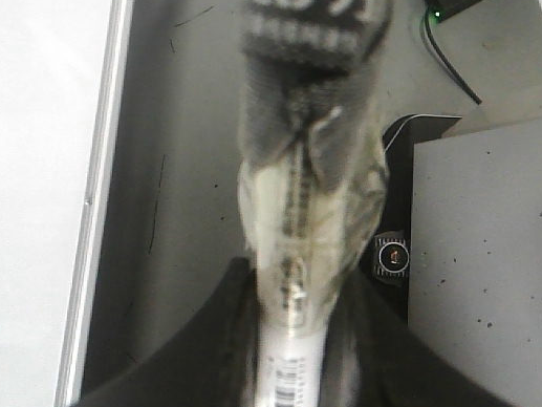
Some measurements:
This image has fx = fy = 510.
distance camera to point (55, 302):
36.0 centimetres
point (170, 277) observed depth:
103.1 centimetres
camera-to-point (50, 22) distance:
34.8 centimetres
